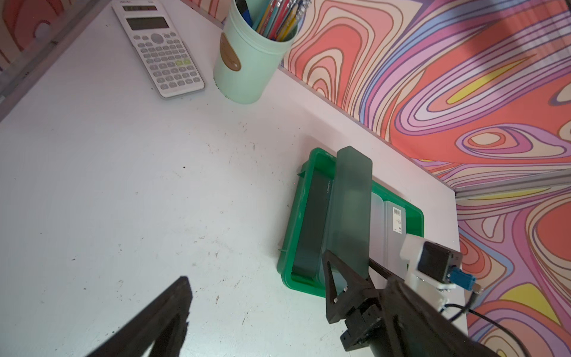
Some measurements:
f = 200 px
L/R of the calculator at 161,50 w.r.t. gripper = Left
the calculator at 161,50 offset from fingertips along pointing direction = 34.0 cm
